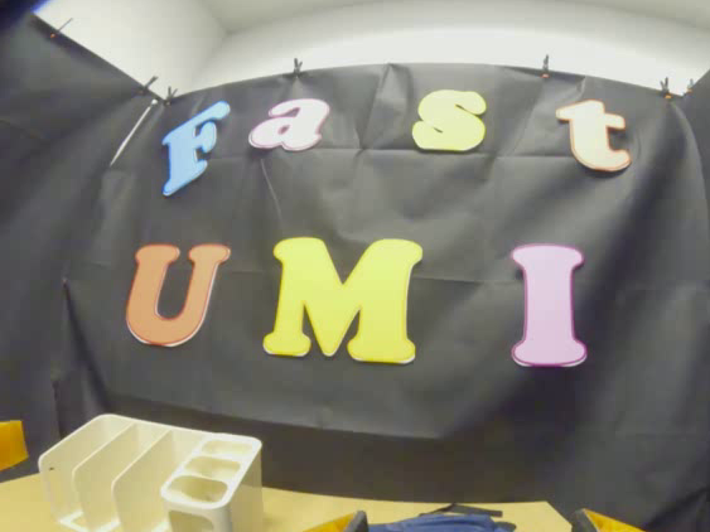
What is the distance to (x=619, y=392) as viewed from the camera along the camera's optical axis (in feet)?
2.344

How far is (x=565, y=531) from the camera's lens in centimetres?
55.5

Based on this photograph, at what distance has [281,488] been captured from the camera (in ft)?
2.687

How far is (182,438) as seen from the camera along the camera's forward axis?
0.640 m

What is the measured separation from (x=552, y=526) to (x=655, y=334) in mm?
530

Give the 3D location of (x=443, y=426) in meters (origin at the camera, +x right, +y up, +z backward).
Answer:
(0.175, -0.371, -0.775)

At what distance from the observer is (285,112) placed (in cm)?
123.2

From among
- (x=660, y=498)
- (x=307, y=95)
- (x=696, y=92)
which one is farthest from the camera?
(x=307, y=95)

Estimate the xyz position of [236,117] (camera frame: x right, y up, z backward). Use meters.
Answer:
(-0.417, 0.572, -1.265)

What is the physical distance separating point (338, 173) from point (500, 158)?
1.366 ft

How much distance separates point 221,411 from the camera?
0.889 m

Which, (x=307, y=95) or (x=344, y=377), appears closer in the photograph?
(x=344, y=377)

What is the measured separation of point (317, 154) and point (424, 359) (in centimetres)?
69.5

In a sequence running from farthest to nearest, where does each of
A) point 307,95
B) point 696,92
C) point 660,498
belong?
1. point 307,95
2. point 696,92
3. point 660,498

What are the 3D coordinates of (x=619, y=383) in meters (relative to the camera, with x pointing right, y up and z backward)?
(0.563, -0.266, -0.720)

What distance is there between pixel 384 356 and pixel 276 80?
1.127 m

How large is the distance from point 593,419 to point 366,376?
51.0cm

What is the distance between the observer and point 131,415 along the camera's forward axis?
3.028 feet

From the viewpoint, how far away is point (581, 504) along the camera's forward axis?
65.8 cm

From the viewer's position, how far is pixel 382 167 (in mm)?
1069

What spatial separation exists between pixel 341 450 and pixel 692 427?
79.4 centimetres

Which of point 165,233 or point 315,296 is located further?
point 165,233
